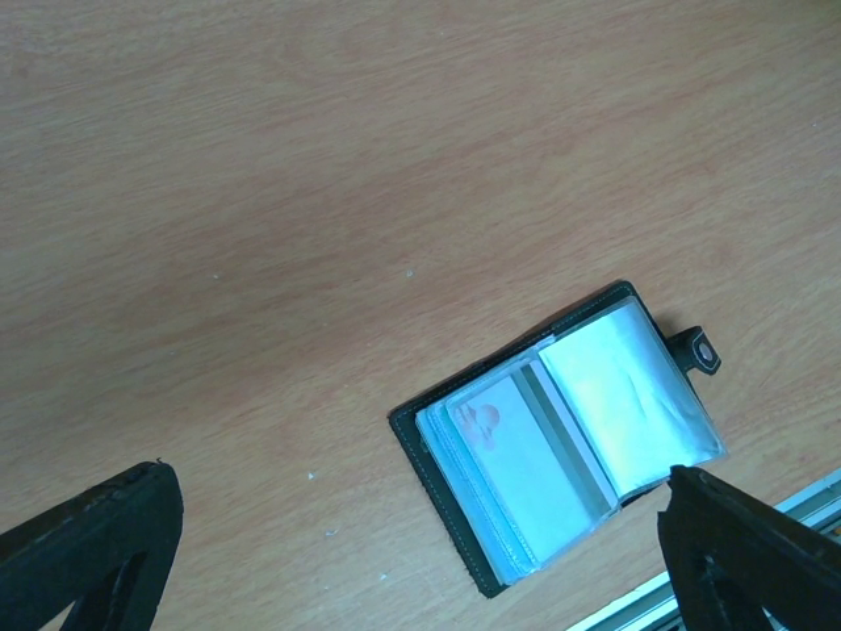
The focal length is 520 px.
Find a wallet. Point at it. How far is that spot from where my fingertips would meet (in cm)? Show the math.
Where the fingertips would meet: at (419, 493), depth ≈ 9.5 cm
Wallet: at (532, 446), depth ≈ 25.7 cm
Ahead = object depth − fingertip depth = 25.7 − 9.5 = 16.2 cm
Right of the fingertips ≈ 5.8 cm
Down from the fingertips ≈ 3.4 cm
Total distance = √(ahead² + right² + down²) = √(16.2² + 5.8² + 3.4²) = 17.5 cm
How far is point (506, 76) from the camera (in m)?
0.304
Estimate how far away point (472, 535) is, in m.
0.253
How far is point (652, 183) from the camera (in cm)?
30.8
